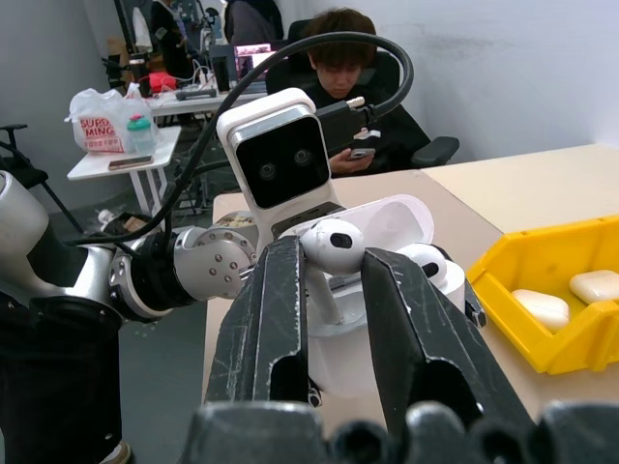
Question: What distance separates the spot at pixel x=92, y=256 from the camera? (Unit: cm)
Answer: Approx. 29.5 cm.

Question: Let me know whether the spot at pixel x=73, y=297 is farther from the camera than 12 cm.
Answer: Yep.

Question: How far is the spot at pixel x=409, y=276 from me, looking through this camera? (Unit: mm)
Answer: Approx. 75 mm.

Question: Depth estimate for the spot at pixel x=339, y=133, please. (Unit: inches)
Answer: Approx. 7.4 in.

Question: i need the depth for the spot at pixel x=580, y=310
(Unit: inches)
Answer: Approx. 14.3 in.

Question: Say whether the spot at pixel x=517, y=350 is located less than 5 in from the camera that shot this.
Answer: Nope.

